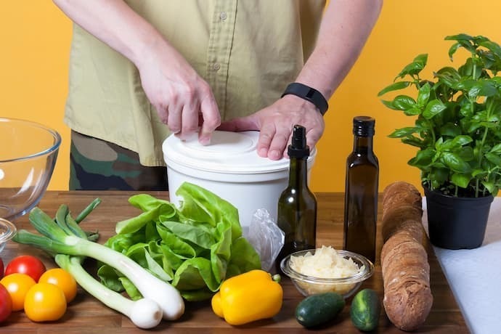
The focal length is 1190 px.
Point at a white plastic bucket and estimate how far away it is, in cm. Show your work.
Pixel: (229, 170)
Edge pixels: (163, 155), (308, 176)
Size in the image = √((308 − 163)² + (176 − 155)²) = 147 px
True size ≈ 24.6 cm
Depth = focal length × true size / size in the image = 1190 × 24.6 / 147 = 199.1 cm
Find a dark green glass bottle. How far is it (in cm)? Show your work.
Pixel: (361, 192)
Edge pixels: (360, 253), (363, 116)
Size in the image = √((363 − 360)² + (253 − 116)²) = 137 px
True size ≈ 22.7 cm
Depth = focal length × true size / size in the image = 1190 × 22.7 / 137 = 197.2 cm
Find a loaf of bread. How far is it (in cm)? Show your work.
Pixel: (405, 258)
Edge pixels: (399, 181), (409, 330)
Size in the image = √((409 − 399)² + (330 − 181)²) = 149 px
True size ≈ 23.6 cm
Depth = focal length × true size / size in the image = 1190 × 23.6 / 149 = 188.5 cm
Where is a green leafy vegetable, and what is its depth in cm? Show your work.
Pixel: (182, 243)
Edge pixels: (105, 245), (247, 242)
Size in the image = √((247 − 105)² + (245 − 242)²) = 142 px
True size ≈ 22.6 cm
Depth = focal length × true size / size in the image = 1190 × 22.6 / 142 = 189.4 cm
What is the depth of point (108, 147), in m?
2.476
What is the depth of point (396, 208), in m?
2.113
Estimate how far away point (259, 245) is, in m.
1.949
